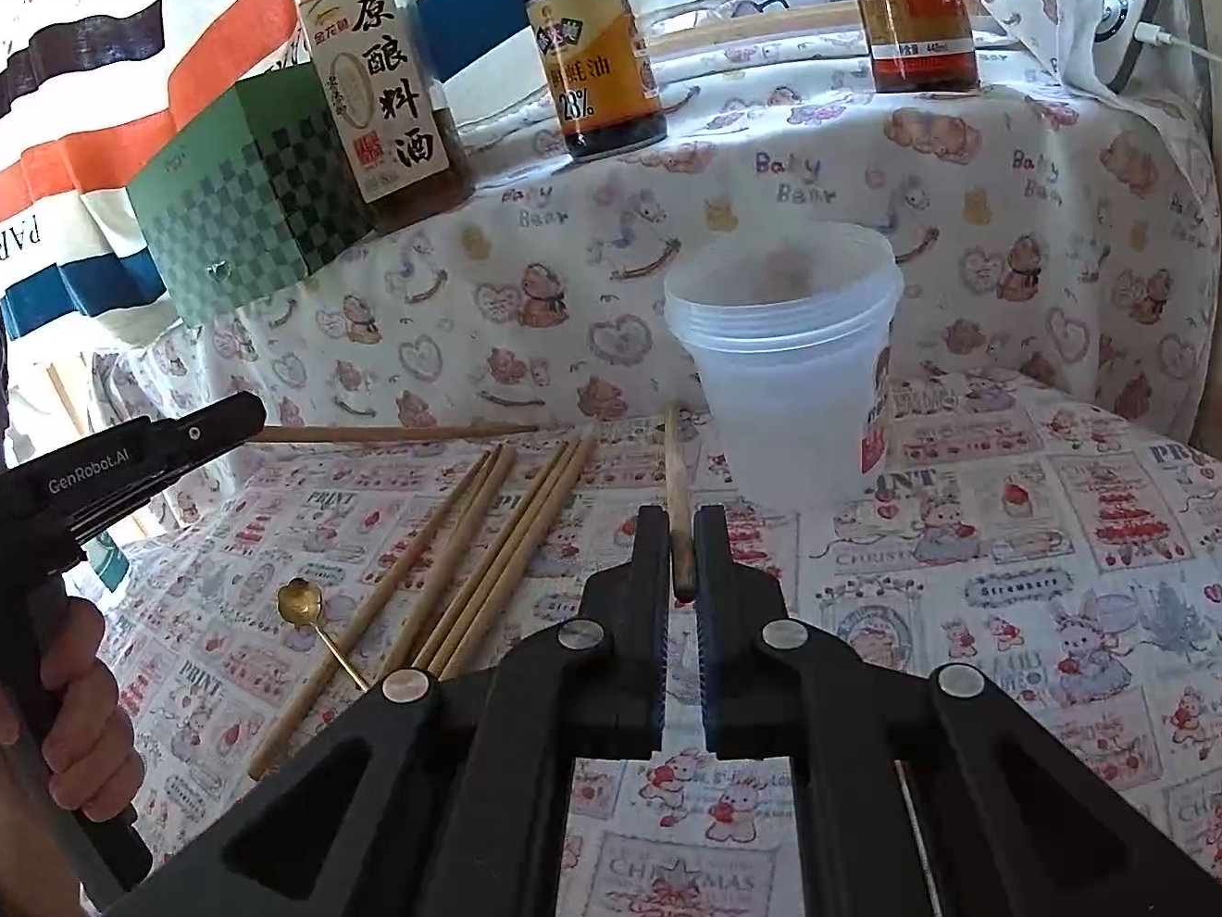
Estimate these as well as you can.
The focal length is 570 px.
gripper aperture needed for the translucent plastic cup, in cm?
7.6

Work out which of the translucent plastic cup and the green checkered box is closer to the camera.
translucent plastic cup

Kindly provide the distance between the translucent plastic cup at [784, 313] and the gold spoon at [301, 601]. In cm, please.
27.5

